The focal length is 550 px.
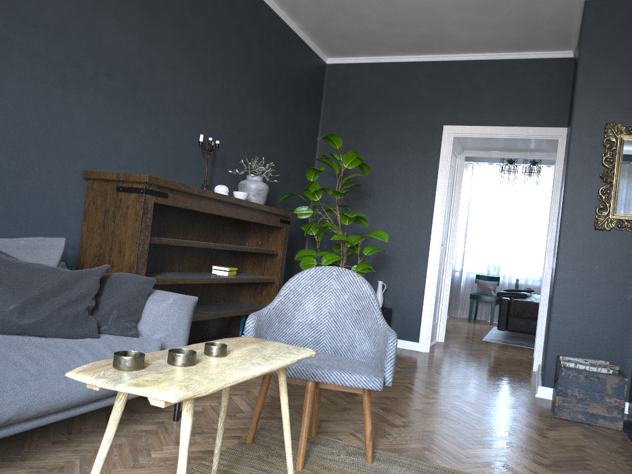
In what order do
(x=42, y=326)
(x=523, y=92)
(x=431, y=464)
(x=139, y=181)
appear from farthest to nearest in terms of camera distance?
(x=523, y=92) > (x=139, y=181) > (x=431, y=464) > (x=42, y=326)

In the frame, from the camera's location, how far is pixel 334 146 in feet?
15.9

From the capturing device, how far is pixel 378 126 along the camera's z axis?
579 centimetres

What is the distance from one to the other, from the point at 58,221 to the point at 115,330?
95 cm

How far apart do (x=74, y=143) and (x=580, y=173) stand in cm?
340

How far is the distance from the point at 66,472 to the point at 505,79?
4.98 m

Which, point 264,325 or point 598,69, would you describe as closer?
point 264,325

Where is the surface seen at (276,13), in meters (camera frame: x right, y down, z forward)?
(-0.35, -2.08, 4.89)

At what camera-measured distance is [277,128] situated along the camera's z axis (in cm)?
513

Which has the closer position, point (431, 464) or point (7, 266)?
point (7, 266)

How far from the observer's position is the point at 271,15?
190 inches

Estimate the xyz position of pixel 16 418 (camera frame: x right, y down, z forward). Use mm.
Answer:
(-921, 532, 1681)

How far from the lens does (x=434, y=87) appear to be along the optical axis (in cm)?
559

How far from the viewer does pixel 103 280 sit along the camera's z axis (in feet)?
7.94

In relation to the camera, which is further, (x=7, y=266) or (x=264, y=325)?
(x=264, y=325)

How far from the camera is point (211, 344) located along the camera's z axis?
1.58 m

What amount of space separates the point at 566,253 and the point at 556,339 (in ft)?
2.09

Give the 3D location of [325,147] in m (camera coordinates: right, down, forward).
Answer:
(0.10, -1.07, 6.00)

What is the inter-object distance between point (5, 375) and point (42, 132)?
1.51 meters

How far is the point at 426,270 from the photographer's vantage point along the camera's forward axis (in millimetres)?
5516

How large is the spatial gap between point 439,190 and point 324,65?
1.91m

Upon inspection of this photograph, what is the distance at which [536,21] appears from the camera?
458 centimetres

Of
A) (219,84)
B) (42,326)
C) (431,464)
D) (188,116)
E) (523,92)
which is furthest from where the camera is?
(523,92)
